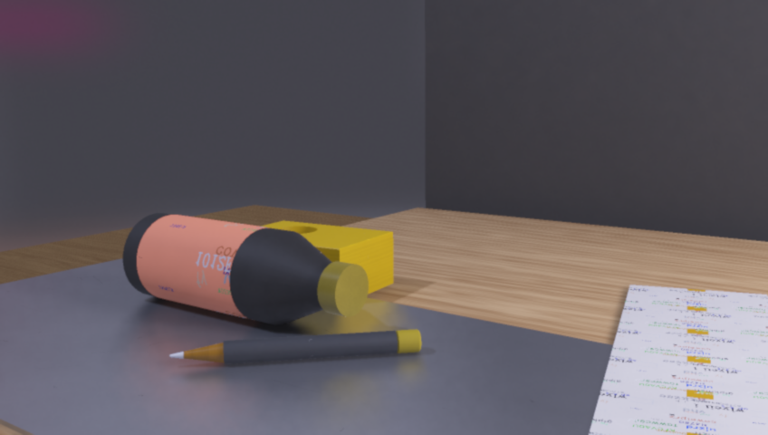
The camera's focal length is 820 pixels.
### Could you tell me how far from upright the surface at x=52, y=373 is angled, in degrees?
90 deg

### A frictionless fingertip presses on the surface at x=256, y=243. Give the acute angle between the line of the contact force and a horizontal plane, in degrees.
55 deg

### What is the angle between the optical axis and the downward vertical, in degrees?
80 deg

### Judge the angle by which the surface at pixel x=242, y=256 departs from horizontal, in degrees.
55 deg

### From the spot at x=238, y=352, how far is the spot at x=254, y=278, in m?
0.06 metres

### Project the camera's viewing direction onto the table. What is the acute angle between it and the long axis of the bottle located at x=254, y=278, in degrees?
53 deg

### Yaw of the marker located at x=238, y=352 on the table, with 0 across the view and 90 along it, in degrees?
9 deg

